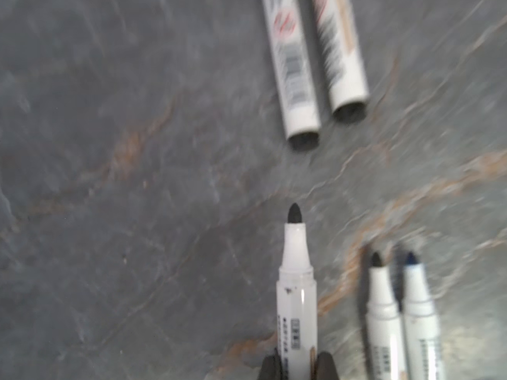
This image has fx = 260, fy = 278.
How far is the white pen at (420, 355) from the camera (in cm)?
10.2
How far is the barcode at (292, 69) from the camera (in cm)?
9.6
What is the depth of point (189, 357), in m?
0.12
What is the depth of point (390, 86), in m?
0.12
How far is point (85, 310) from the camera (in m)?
0.12
